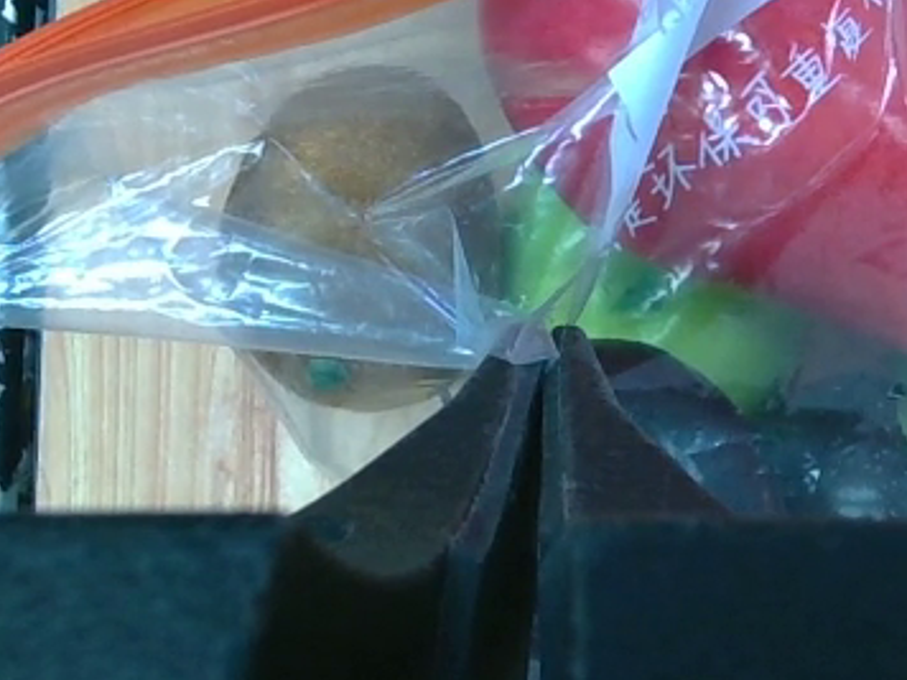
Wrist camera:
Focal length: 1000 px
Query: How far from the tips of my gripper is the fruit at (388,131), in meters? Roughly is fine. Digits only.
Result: 0.04
